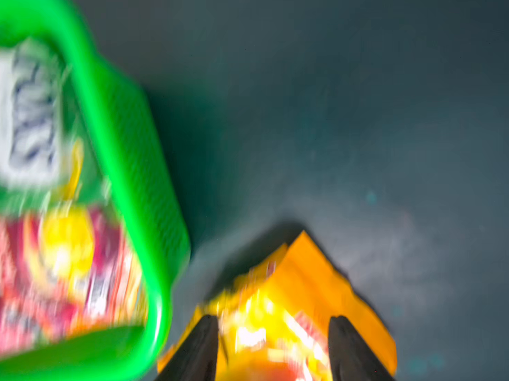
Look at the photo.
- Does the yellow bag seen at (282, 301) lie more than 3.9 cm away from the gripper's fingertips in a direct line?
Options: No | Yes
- Yes
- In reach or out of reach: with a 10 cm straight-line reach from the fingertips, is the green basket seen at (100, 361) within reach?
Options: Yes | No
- No
